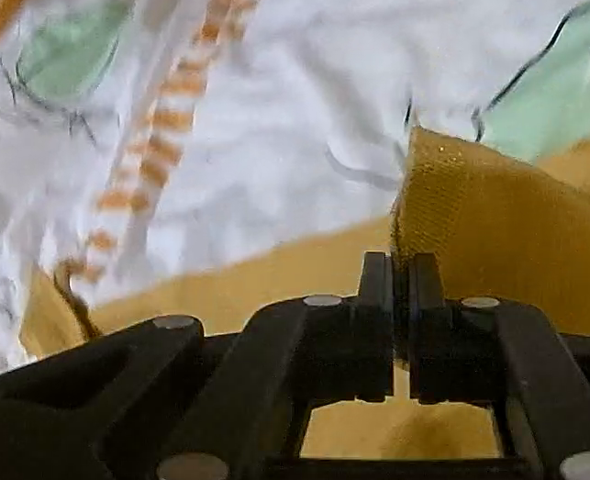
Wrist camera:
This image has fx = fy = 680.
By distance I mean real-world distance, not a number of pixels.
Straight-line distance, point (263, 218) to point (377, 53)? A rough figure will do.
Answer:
Approximately 12 cm.
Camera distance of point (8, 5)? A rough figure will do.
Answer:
Approximately 75 cm.
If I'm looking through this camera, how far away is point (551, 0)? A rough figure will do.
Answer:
Approximately 31 cm.
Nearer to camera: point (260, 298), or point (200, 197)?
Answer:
Point (260, 298).
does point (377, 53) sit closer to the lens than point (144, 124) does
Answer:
Yes.
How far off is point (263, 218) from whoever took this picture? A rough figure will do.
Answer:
Approximately 38 cm.
